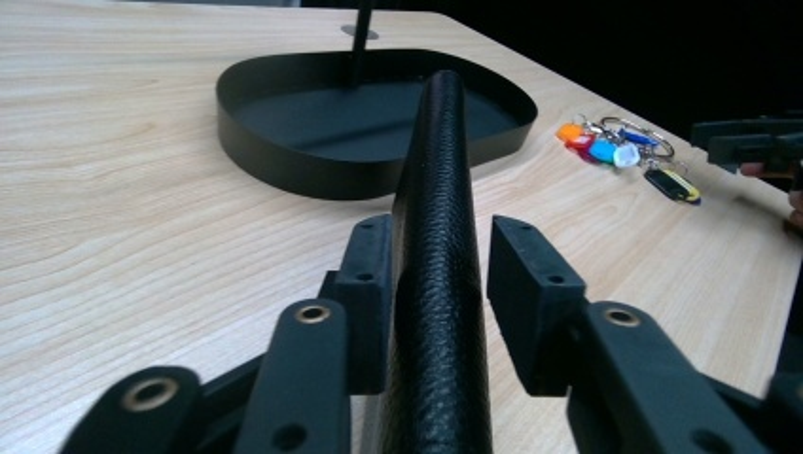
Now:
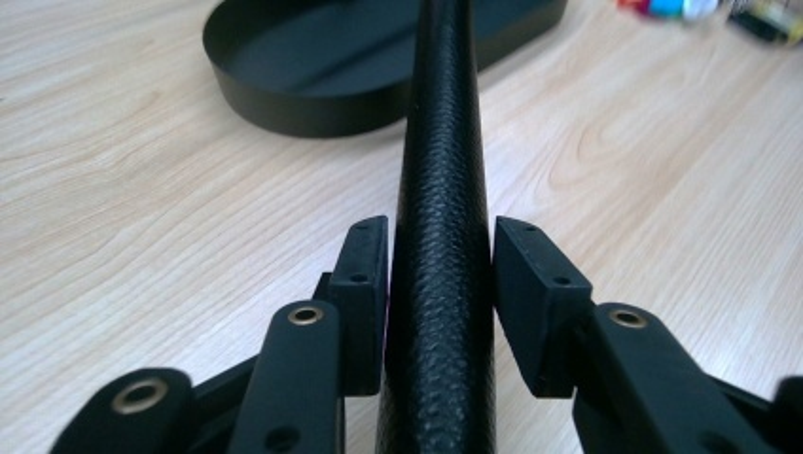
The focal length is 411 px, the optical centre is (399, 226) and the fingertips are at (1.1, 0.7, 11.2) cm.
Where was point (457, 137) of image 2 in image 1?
[457, 191]
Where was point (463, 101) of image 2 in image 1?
[461, 167]
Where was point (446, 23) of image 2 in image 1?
[446, 110]
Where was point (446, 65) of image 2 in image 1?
[448, 139]
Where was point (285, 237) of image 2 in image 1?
[261, 277]
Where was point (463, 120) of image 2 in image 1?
[461, 181]
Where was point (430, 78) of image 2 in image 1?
[434, 147]
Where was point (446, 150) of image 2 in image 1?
[448, 199]
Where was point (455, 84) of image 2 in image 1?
[456, 154]
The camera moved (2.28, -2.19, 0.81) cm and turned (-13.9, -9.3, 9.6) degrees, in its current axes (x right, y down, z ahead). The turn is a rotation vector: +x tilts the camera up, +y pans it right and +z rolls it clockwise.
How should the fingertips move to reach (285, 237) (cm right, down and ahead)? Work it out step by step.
Match in image 1: (261, 277)
Lens distortion: small
Corrected for the turn = (261, 277) rotated by (13.9, 9.3, -9.6) degrees = (334, 193)
Shift in x = 334 − 285 = 49 px
Pixels from centre = 334 − 399 = -65 px
Depth = (focal length × move right − pixels from centre × move ahead) ÷ shift = (411 × 2.28 − (-65) × 0.81) ÷ 49 = (937.08 − (-52.65)) ÷ 49 = 989.73 ÷ 49 = 20.2 cm
Right of the camera = (x − centre x) × depth ÷ focal length = (285 − 399) × 20.2 ÷ 411 = -5.6 cm
Down from the camera = (y − centre y) × depth ÷ focal length = (237 − 226) × 20.2 ÷ 411 = 0.5 cm
Offset = (right, down, depth) − fingertips = (-5.6, 0.5, 20.2) − (1.1, 0.7, 11.2) = (-6.7, -0.2, 9.0) cm
Is that point where the fingertips would close? no
